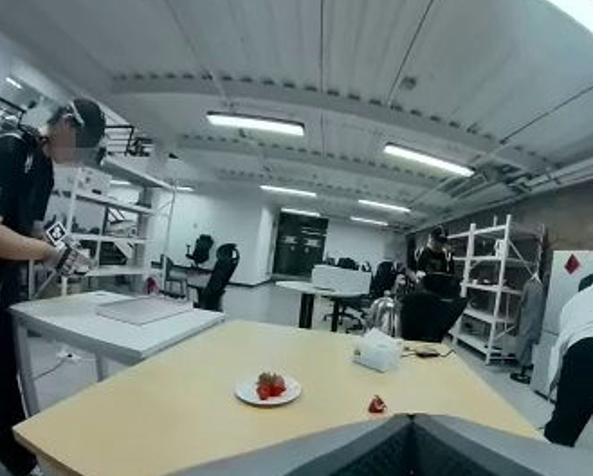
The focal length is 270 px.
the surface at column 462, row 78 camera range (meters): 2.01
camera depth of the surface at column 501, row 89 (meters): 1.90
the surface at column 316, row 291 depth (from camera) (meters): 2.81
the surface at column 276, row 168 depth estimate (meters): 5.60
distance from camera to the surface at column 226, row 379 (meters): 0.67
